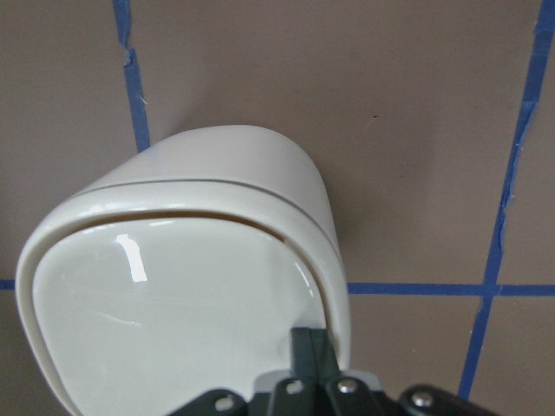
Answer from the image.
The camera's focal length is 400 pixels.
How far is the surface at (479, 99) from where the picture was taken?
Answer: Around 24.1 cm.
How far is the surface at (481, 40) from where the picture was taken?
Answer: Around 22.8 cm.
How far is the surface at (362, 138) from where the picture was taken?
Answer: Around 25.4 cm.
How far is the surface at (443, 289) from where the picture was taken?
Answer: Around 29.7 cm.
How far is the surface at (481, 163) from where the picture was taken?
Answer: Around 25.7 cm.
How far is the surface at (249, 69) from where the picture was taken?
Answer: Around 24.1 cm.
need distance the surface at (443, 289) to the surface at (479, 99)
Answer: Around 13.9 cm.
